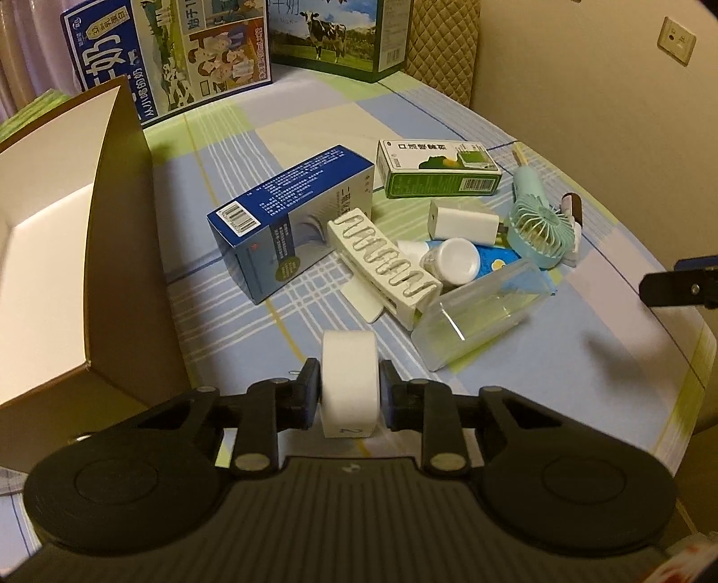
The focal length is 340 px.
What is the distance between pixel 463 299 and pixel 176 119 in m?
0.46

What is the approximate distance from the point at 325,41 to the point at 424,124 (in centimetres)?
23.5

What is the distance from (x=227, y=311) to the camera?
23.3cm

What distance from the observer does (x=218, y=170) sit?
323mm

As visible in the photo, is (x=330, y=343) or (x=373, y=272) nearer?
(x=330, y=343)

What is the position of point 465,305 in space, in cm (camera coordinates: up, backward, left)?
(-1.1, -17.9, -6.4)

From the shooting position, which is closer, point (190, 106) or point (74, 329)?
point (74, 329)

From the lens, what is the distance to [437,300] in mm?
177

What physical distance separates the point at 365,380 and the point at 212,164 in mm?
303

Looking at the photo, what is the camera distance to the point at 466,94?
81.5 centimetres

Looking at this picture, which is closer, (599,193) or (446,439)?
(446,439)

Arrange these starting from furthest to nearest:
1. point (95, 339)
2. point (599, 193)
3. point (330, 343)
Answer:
1. point (599, 193)
2. point (330, 343)
3. point (95, 339)

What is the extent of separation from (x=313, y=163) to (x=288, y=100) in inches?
10.43

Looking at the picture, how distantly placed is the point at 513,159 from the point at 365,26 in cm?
28.9

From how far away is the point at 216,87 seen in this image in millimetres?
410

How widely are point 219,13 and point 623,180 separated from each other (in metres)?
0.93

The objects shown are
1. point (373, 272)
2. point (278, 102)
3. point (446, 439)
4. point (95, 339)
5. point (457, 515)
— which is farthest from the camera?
point (278, 102)

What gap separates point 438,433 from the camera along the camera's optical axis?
0.07 m

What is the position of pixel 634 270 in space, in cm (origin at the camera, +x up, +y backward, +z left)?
(1.6, -27.0, -31.0)

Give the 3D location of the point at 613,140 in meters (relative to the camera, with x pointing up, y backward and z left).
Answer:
(0.362, -0.587, -0.656)

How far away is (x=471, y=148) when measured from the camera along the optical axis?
1.035ft

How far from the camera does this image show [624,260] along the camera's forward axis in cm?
27.8

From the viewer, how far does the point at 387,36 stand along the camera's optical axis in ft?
1.37
